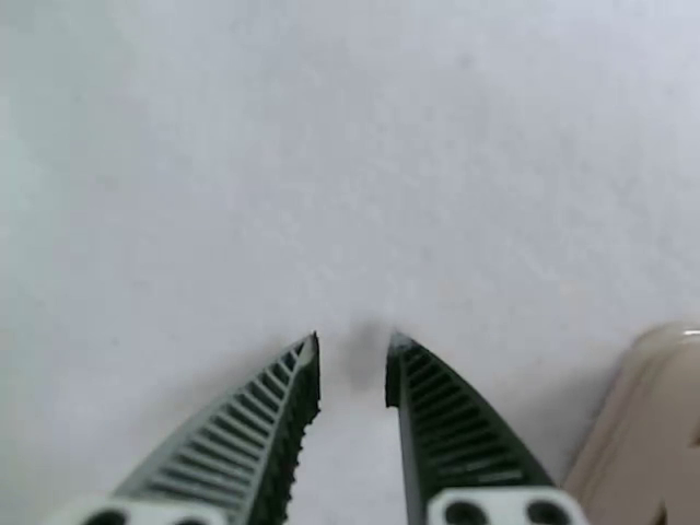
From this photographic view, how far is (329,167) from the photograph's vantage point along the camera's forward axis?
128mm

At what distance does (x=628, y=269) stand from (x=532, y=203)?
0.03 meters

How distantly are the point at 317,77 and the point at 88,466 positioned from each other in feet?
0.41

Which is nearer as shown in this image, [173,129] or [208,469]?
[208,469]

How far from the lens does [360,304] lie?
0.13 metres

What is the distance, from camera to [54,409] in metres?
0.14

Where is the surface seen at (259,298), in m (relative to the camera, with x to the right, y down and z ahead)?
(-0.021, 0.011, 0.132)

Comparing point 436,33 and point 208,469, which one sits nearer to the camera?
point 208,469

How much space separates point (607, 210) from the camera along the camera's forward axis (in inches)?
4.94

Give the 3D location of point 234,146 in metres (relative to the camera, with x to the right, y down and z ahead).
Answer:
(-0.027, -0.028, 0.128)

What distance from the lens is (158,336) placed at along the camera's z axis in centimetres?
13.5

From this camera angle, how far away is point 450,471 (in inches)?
3.37

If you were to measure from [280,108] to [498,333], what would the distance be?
0.265 ft

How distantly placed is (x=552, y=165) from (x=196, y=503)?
0.355ft

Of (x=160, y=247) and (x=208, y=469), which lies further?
(x=160, y=247)

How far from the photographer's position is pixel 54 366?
0.451 feet

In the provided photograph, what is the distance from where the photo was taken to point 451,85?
12.4 centimetres

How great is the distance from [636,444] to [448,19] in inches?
4.48

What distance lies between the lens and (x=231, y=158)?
0.422 ft

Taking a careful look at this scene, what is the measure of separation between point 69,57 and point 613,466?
0.565 ft

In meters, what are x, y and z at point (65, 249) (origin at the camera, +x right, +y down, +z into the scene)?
(-0.073, -0.002, 0.134)
